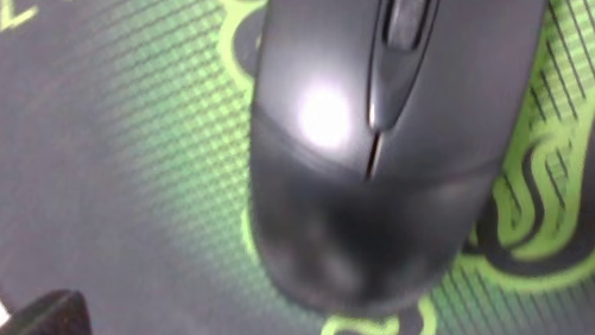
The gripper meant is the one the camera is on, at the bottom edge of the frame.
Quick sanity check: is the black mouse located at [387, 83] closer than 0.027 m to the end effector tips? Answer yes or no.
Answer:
No.
